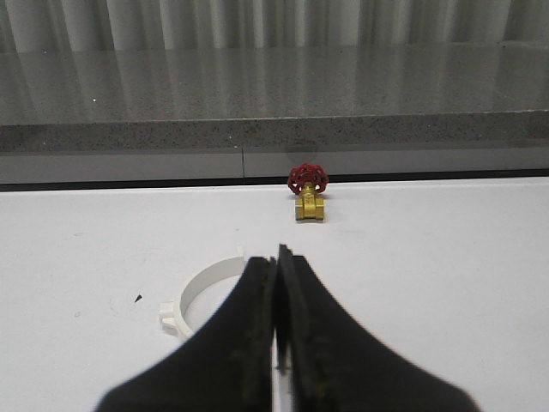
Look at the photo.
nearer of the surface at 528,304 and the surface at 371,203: surface at 528,304
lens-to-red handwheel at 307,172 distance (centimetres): 52.6
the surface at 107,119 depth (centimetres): 55.3
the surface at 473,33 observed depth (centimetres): 102.3
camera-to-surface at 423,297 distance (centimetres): 37.5
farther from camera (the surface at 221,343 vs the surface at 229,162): surface at 229,162
